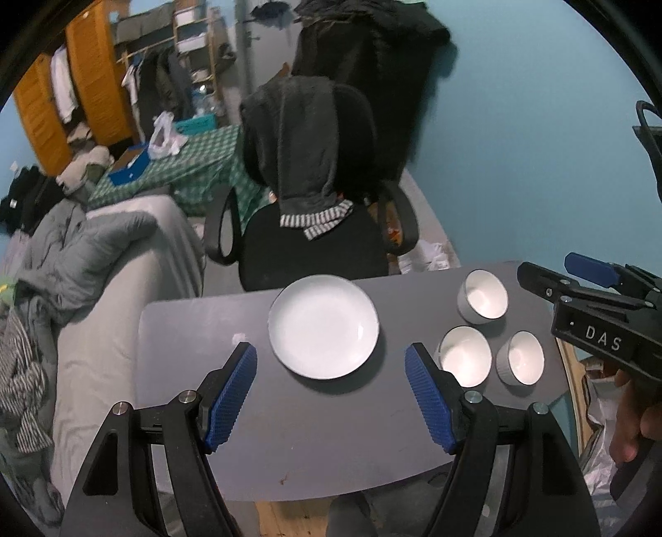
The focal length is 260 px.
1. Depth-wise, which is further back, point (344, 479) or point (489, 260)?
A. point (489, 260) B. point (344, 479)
A. point (489, 260)
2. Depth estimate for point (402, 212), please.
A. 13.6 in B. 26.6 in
B. 26.6 in
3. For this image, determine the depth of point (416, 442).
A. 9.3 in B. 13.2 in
B. 13.2 in
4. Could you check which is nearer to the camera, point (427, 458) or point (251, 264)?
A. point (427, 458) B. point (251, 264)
A. point (427, 458)
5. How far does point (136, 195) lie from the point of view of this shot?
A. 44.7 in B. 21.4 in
A. 44.7 in
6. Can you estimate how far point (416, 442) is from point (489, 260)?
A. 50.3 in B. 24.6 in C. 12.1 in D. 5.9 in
B. 24.6 in
